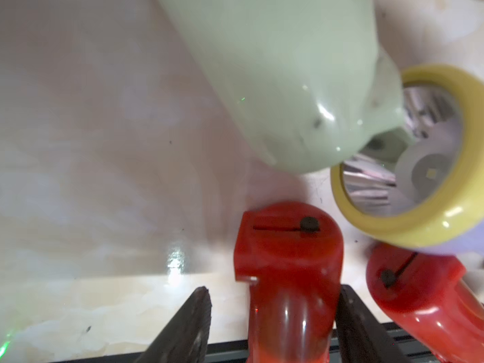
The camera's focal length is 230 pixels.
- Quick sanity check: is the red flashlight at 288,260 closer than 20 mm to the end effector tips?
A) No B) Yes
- A) No
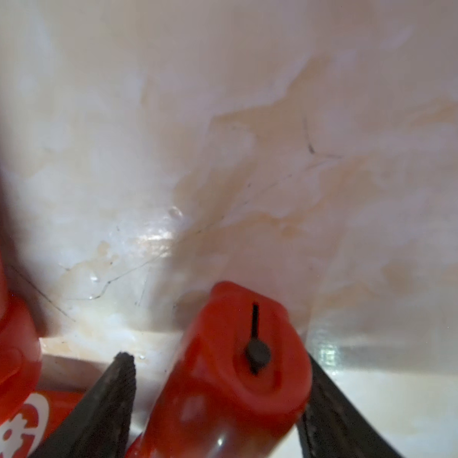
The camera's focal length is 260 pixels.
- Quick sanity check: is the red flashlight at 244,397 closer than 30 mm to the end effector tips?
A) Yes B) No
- B) No
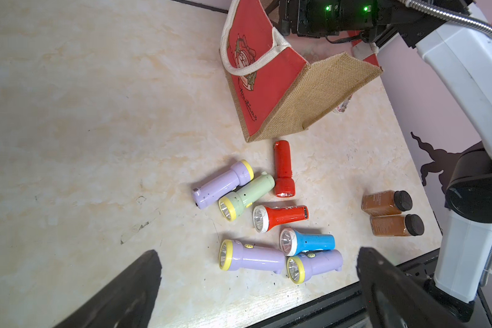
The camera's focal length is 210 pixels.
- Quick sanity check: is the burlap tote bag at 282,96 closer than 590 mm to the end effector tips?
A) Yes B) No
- A) Yes
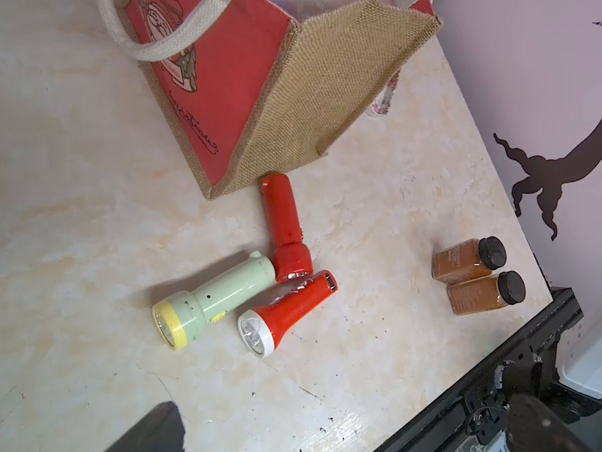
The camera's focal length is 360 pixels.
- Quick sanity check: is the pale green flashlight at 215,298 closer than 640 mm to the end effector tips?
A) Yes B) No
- A) Yes
